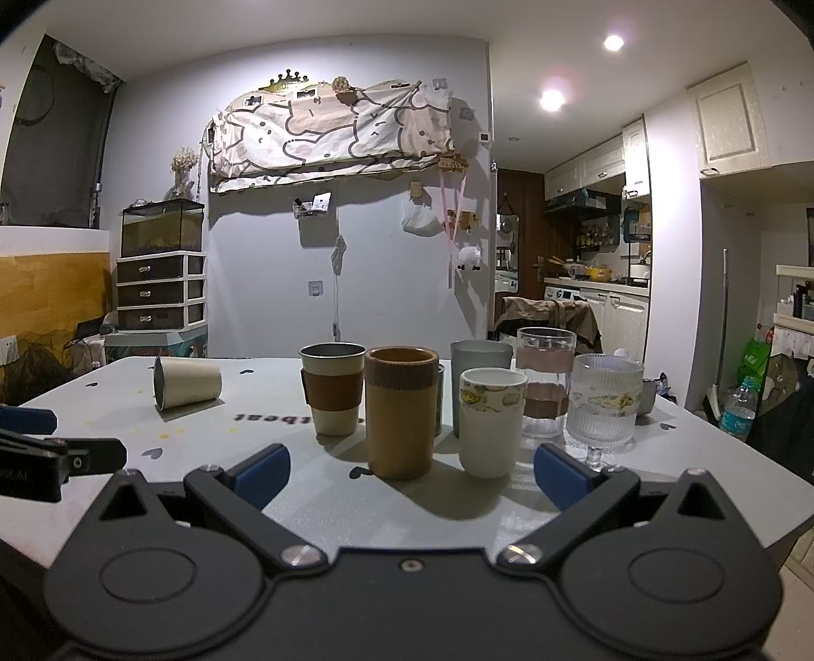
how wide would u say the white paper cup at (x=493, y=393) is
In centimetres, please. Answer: 5.8 cm
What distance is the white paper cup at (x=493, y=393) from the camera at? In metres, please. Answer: 0.324 m
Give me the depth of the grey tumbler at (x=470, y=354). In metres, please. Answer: 0.416 m
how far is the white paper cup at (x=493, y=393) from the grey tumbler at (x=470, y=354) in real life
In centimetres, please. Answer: 9.8 cm
